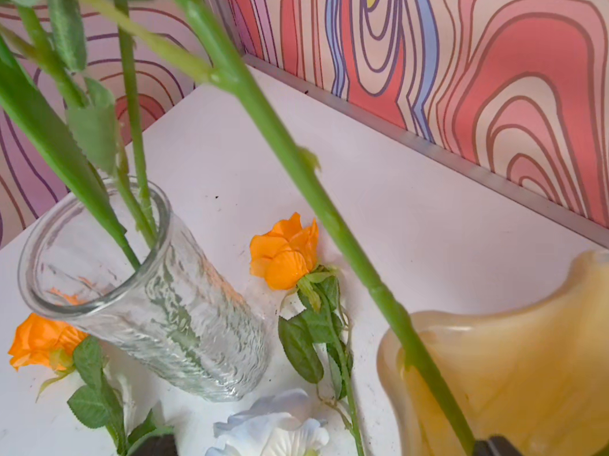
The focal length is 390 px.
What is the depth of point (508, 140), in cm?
41.9
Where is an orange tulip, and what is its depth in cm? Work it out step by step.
Position in the image: (283, 249)
Edge pixels: (284, 220), (284, 289)
Span in pixels = 289 - 220 = 69 px
True span ≈ 6.2 cm
Depth = focal length · true span / span in pixels = 390 · 6.2 / 69 = 35.0 cm
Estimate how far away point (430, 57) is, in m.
0.417
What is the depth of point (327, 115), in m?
0.512
